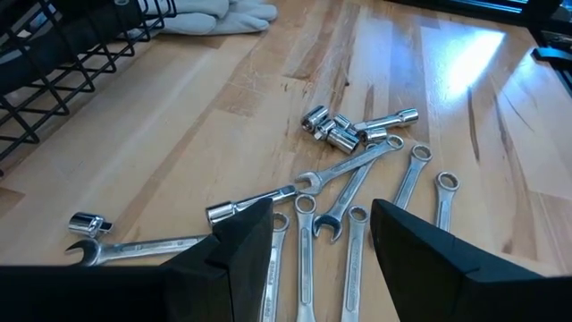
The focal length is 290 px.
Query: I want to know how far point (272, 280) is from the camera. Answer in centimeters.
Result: It's about 19.2 cm away.
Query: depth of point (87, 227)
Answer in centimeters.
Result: That's 19.4 cm.
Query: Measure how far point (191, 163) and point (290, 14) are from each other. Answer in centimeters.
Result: Straight line: 32.6 cm.
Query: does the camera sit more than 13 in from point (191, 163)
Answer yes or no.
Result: No
